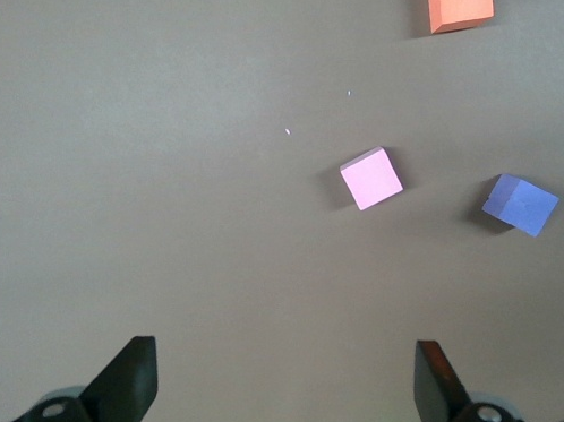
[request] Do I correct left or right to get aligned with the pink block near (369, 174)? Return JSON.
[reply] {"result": "right"}
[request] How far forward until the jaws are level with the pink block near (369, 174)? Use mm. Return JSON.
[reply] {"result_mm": 409}
